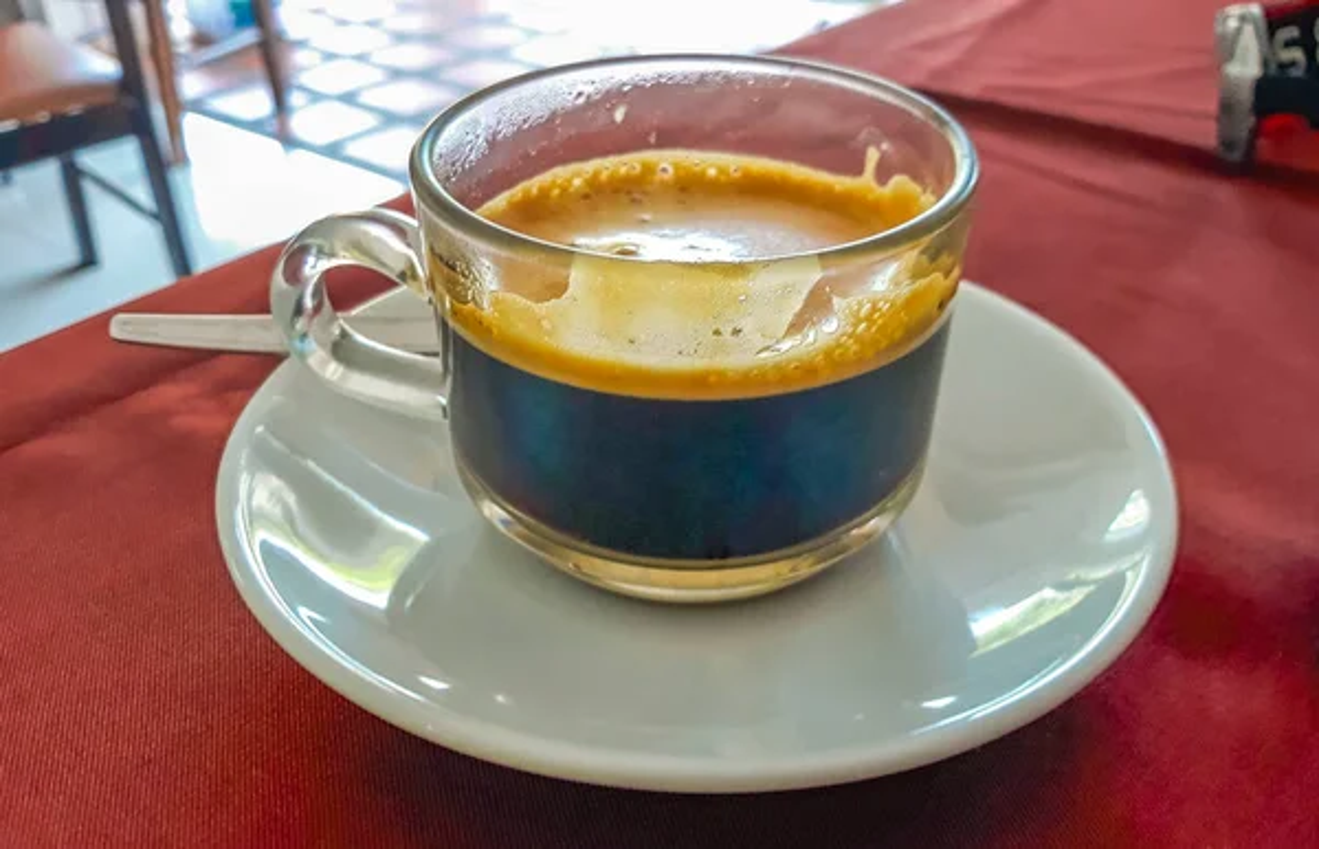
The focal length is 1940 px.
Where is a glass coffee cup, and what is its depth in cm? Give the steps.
Position in the image: (667, 333)
Edges: (278, 320), (950, 306)
Size in pixels = √((950 - 278)² + (320 - 306)²) = 672 px
Actual size ≈ 9.9 cm
Distance from the camera = focal length · actual size / size in pixels = 1940 · 9.9 / 672 = 28.6 cm
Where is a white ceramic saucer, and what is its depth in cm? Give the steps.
Position in the image: (726, 674)
Edges: (251, 608), (1168, 568)
Size in pixels = √((1168 - 251)² + (608 - 568)²) = 918 px
Actual size ≈ 13.5 cm
Distance from the camera = focal length · actual size / size in pixels = 1940 · 13.5 / 918 = 28.5 cm
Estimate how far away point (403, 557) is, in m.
0.301
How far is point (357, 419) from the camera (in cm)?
33.2
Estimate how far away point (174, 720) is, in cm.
28.4
